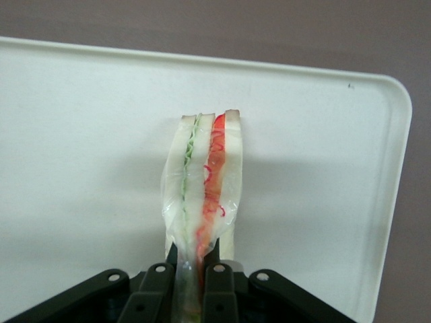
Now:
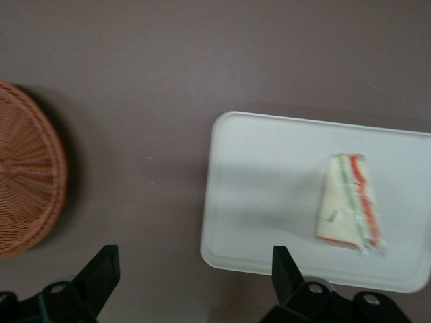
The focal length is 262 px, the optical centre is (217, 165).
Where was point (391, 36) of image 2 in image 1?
out of view
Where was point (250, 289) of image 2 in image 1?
out of view
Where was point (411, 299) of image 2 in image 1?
out of view
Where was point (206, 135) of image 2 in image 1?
out of view
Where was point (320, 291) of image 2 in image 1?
on the gripper
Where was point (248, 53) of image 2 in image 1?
out of view
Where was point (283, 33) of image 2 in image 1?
out of view
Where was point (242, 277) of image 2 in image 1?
out of view
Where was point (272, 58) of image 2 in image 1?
out of view
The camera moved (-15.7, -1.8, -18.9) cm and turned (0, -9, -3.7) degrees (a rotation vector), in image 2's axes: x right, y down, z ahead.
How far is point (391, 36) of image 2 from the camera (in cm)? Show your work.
In image 1: out of view, so can't triangulate
Depth: about 38.0 cm
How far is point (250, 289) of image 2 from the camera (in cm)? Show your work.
In image 1: out of view, so can't triangulate
Depth: about 46.0 cm
